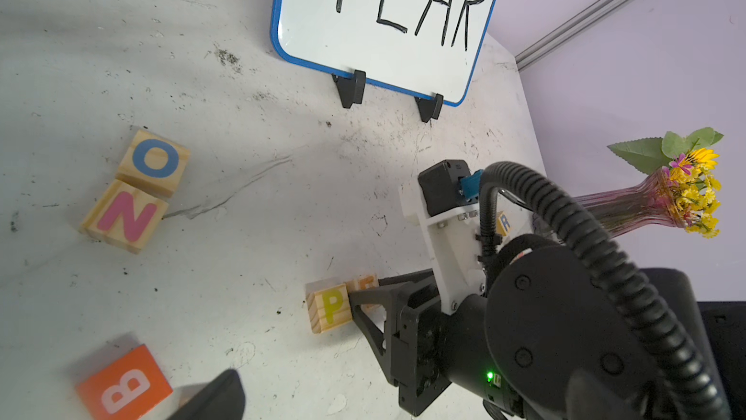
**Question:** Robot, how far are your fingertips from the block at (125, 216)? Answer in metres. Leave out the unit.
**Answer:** 0.190

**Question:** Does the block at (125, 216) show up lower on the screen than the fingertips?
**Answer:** no

